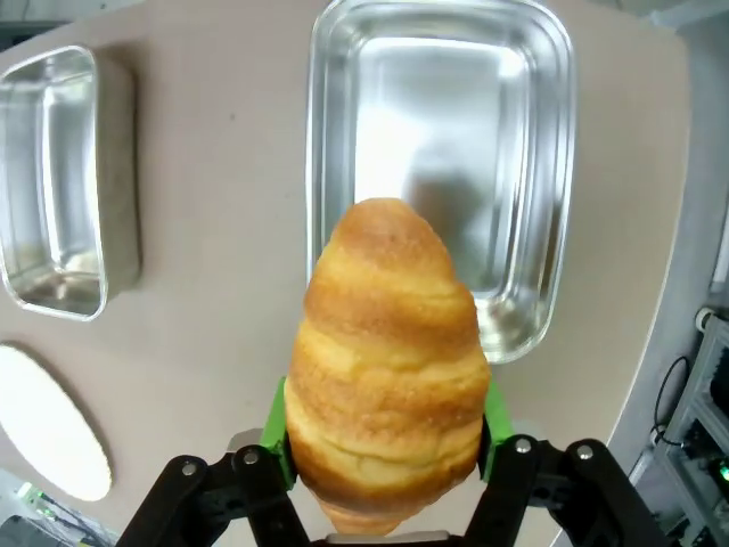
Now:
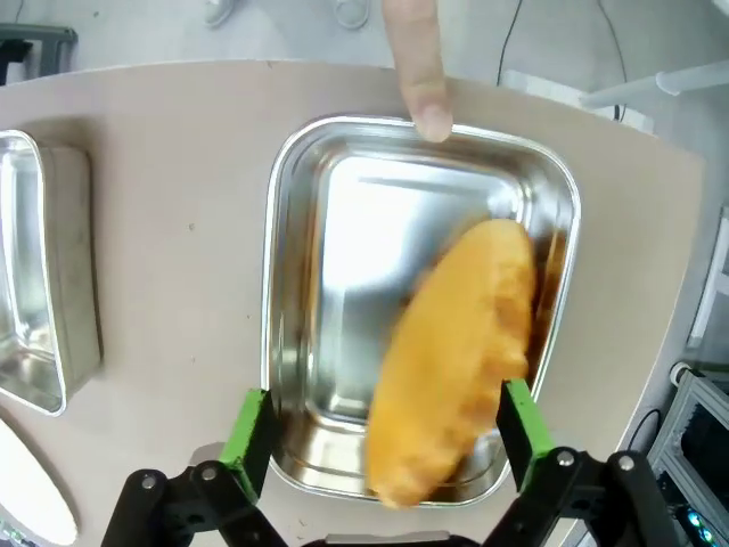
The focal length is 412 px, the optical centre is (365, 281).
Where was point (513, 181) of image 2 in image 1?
[519, 53]
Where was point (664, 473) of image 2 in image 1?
[696, 421]
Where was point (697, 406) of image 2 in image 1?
[724, 351]
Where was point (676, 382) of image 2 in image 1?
[701, 328]
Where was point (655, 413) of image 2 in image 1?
[683, 360]
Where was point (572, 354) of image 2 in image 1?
[596, 216]
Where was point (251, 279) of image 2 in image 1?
[290, 159]
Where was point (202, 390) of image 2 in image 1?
[243, 282]
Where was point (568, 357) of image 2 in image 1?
[593, 218]
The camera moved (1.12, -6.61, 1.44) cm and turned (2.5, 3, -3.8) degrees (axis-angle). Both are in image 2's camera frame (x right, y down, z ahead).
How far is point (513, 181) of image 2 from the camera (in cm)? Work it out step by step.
In image 1: (519, 53)
Lens distortion: too large to triangulate
Estimated depth: about 19.6 cm
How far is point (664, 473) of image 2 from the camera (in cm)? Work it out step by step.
In image 1: (696, 421)
Lens distortion: too large to triangulate
Estimated depth: about 105.4 cm
